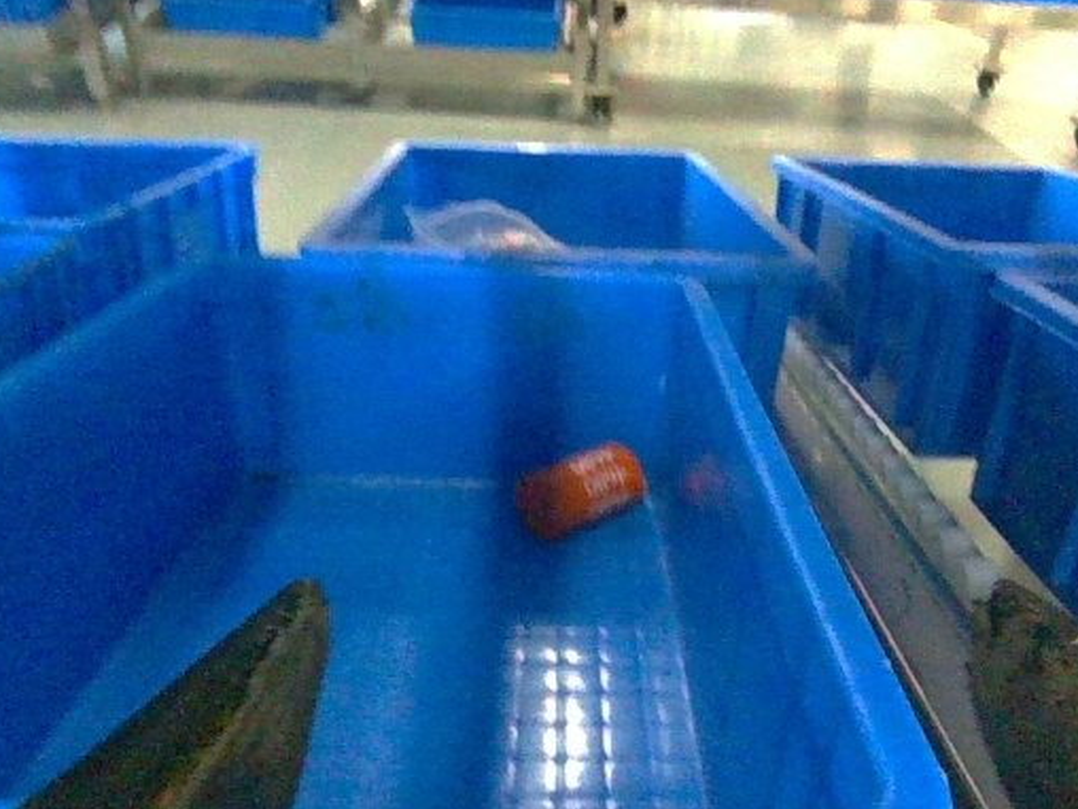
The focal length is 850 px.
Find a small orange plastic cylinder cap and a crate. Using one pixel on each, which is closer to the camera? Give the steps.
Small orange plastic cylinder cap: at (599, 483), depth ~ 54.6 cm
Crate: at (716, 234), depth ~ 83.0 cm
Comparison: 54.6 < 83.0
Answer: small orange plastic cylinder cap
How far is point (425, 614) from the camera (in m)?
0.485
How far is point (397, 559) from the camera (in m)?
0.528
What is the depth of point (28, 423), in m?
0.367
